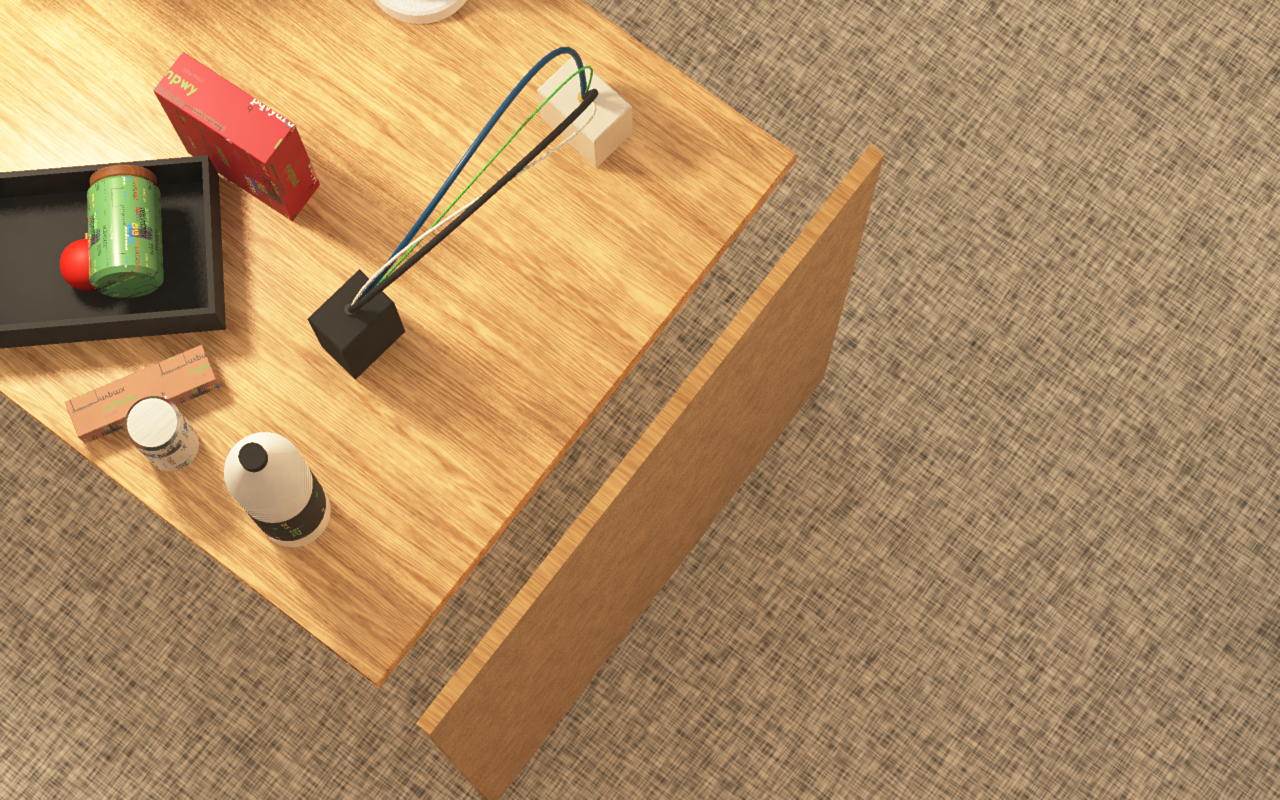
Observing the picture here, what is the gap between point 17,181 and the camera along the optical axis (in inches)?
116.67

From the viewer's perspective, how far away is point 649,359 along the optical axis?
3907 mm

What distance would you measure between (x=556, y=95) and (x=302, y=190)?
33.2cm

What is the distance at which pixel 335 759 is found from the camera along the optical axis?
3760mm

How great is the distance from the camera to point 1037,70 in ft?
13.187

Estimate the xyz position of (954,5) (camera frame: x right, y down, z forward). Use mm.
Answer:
(523, -657, 4048)

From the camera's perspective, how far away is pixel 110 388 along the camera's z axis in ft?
9.584

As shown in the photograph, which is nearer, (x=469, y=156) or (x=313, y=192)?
(x=469, y=156)

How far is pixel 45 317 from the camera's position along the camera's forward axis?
2980 mm

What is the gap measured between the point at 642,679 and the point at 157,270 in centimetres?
122.1

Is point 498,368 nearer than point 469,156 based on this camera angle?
No

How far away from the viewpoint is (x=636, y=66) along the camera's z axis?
3055 mm

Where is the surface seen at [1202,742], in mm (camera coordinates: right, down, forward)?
(869, 529, 3757)

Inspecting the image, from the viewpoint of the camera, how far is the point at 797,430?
387.8 centimetres

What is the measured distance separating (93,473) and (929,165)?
1.438 metres

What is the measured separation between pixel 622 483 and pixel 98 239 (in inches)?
27.29
